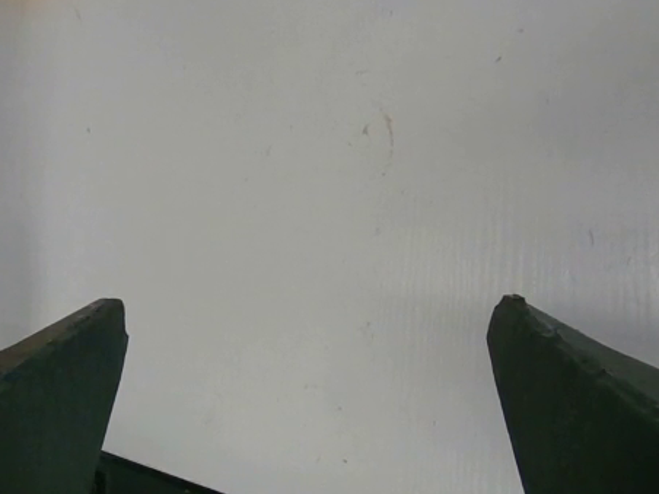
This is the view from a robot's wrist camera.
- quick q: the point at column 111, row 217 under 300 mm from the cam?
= No
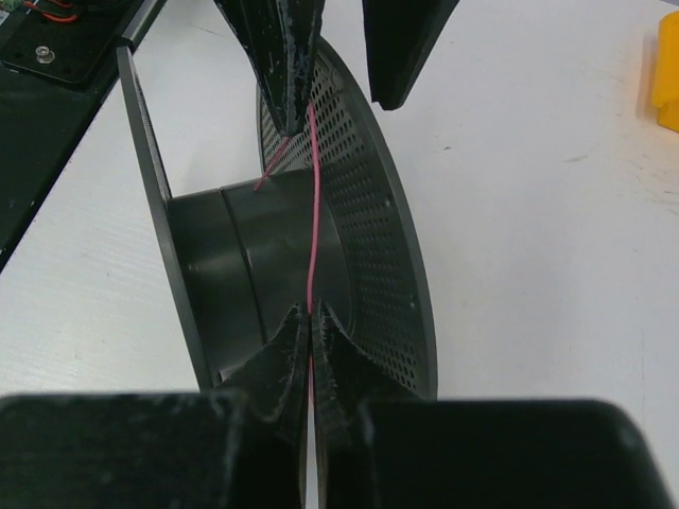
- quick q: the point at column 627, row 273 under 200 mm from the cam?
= No
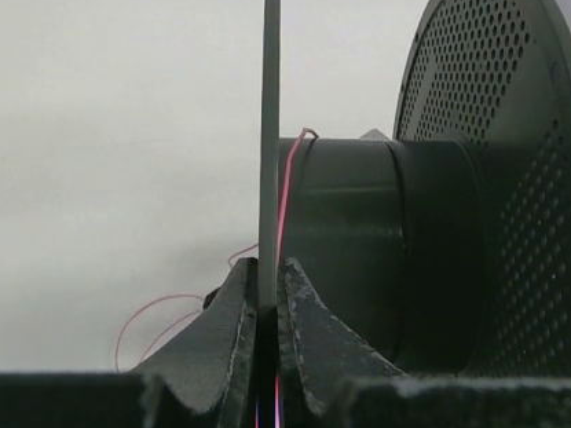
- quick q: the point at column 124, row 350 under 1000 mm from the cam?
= Yes
